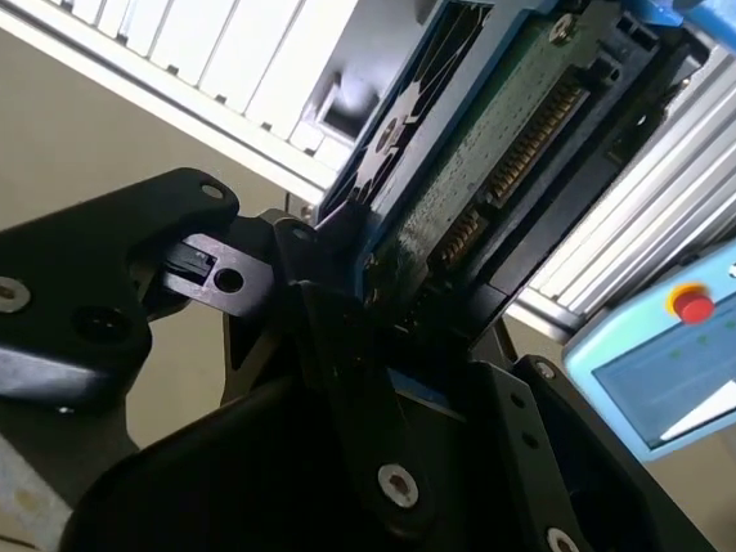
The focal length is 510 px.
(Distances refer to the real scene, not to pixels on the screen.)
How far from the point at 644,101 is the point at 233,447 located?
8.7 centimetres

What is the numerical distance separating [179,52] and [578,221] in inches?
14.55

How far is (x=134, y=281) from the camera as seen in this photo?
0.287ft

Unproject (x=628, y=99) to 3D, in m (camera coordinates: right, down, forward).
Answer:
(0.046, -0.031, 0.088)

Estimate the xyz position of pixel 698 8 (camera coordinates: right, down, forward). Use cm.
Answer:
(4.7, -3.8, 7.2)

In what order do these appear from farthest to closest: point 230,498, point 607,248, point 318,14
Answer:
point 607,248, point 318,14, point 230,498

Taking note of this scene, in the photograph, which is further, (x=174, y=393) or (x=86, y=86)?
(x=174, y=393)

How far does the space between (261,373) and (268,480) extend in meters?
0.028

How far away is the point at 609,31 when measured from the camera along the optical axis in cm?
8.6

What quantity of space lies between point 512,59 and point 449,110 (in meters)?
0.019

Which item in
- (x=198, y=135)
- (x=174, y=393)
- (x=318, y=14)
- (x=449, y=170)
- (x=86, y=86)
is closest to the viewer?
(x=449, y=170)

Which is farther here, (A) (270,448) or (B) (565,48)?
(B) (565,48)

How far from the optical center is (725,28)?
0.072 metres

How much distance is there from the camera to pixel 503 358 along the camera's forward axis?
0.398 feet

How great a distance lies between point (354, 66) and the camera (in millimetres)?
376

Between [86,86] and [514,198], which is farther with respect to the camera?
[86,86]

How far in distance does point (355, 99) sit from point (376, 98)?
0.052ft

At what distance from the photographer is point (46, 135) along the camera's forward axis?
4.045 feet

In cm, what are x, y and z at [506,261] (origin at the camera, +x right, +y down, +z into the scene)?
(2.8, -0.3, 10.2)

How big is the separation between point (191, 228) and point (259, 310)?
0.023 metres

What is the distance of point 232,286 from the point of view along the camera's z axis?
0.110 m

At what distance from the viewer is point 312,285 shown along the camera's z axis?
9.9cm

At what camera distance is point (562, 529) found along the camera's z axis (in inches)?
2.93
